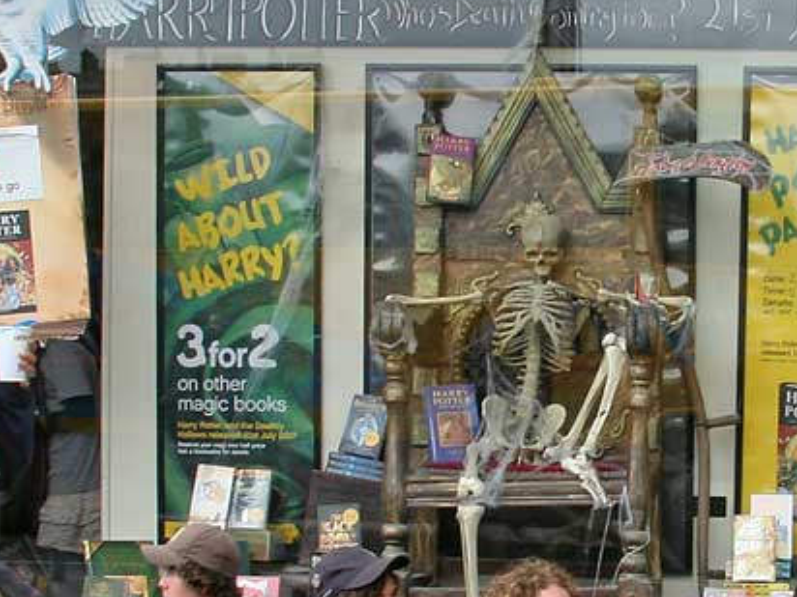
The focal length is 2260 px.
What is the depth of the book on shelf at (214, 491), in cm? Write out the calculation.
Endpoints: (216, 464), (207, 524)
True size ≈ 21.6 cm
Apparent size = √((216 − 207)² + (524 − 464)²) = 61 px
Depth = focal length × true size / apparent size = 2260 × 21.6 / 61 = 800.3 cm
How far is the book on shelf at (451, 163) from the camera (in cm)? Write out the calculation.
Endpoints: (450, 132), (450, 205)
True size ≈ 25.3 cm
Apparent size = 205 − 132 = 73 px
Depth = focal length × true size / apparent size = 2260 × 25.3 / 73 = 783.3 cm
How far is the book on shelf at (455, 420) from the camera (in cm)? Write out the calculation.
Endpoints: (450, 383), (454, 466)
True size ≈ 28.7 cm
Apparent size = √((454 − 450)² + (466 − 383)²) = 83 px
Depth = focal length × true size / apparent size = 2260 × 28.7 / 83 = 781.5 cm
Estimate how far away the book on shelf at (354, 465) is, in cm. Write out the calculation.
Endpoints: (326, 461), (383, 472)
True size ≈ 20.4 cm
Apparent size = √((383 − 326)² + (472 − 461)²) = 58 px
Depth = focal length × true size / apparent size = 2260 × 20.4 / 58 = 794.9 cm
